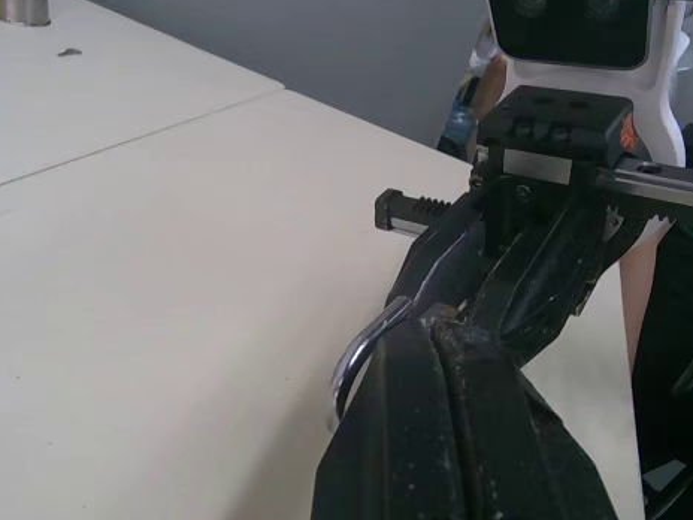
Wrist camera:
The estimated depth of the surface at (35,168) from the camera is 34.6 centimetres.
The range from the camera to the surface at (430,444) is 6.2 centimetres.
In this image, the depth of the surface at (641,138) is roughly 16.2 centimetres.
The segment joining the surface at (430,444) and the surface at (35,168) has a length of 34.7 centimetres.
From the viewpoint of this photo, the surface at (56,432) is 20.3 centimetres away.
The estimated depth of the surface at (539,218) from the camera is 15.5 centimetres.
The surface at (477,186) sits 16.2 centimetres from the camera.
